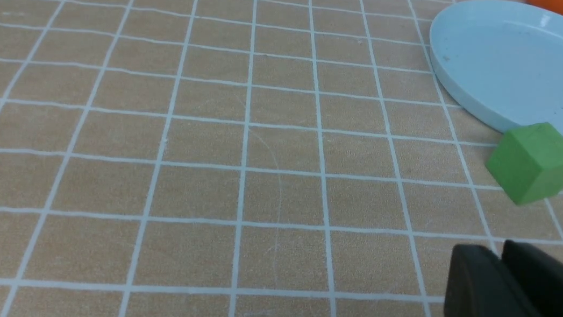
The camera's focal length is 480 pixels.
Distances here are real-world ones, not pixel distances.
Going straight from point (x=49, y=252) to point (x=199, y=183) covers 3.2 in.
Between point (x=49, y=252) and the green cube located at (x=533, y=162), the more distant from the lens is the green cube located at (x=533, y=162).
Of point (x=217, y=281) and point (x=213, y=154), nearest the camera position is point (x=217, y=281).
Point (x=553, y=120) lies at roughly 14.0 in from the camera.
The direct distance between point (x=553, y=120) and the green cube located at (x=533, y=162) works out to 4.0 in.
